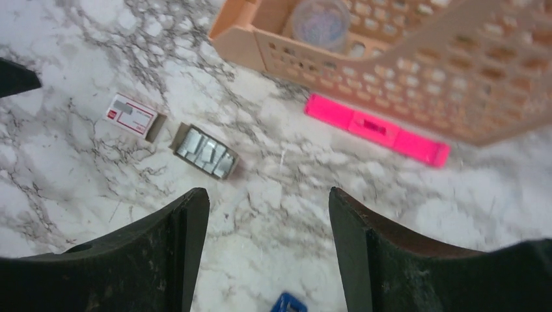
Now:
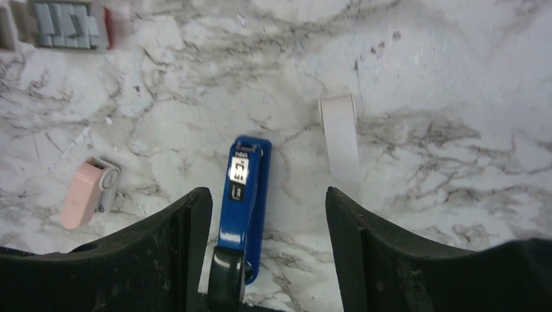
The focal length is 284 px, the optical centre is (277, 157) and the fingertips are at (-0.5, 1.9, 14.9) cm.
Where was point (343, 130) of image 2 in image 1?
out of view
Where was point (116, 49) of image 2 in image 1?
[227, 181]
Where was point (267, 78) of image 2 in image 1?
[327, 261]
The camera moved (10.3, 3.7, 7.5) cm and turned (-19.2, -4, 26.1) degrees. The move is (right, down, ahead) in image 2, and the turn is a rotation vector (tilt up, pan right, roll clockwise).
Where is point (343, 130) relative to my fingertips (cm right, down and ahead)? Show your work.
Same point in image 1: out of view, so can't triangulate
Estimated depth ≈ 20.1 cm
Right of the camera = (x - centre x) × depth / focal length = (343 - 277) × 20.1 / 284 = 4.7 cm
Down from the camera = (y - centre y) × depth / focal length = (130 - 157) × 20.1 / 284 = -1.9 cm
From the fingertips = (right, down, depth) - fingertips = (4.7, -1.9, 20.1) - (-0.5, 1.9, 14.9) = (5.2, -3.8, 5.2) cm
Between the fingers? no
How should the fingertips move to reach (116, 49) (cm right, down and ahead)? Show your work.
Same point in image 1: (227, 181)
Lens distortion: small
Without the rotation = (227, 181) rotated by (19.2, 4, -26.1) degrees = (240, 103)
Parallax in x = 240 - 116 = 124 px
Pixels from centre = 240 - 277 = -37 px
Depth = (focal length × move right - pixels from centre × move ahead) / parallax = (284 × 10.3 - (-37) × 7.5) / 124 = (2925.2 - (-277.5)) / 124 = 3202.7 / 124 = 25.8 cm
Right of the camera ≈ -14.8 cm
Down from the camera ≈ -10.1 cm
From the fingertips = (right, down, depth) - fingertips = (-14.8, -10.1, 25.8) - (-0.5, 1.9, 14.9) = (-14.3, -12.0, 10.9) cm
Between the fingers? no
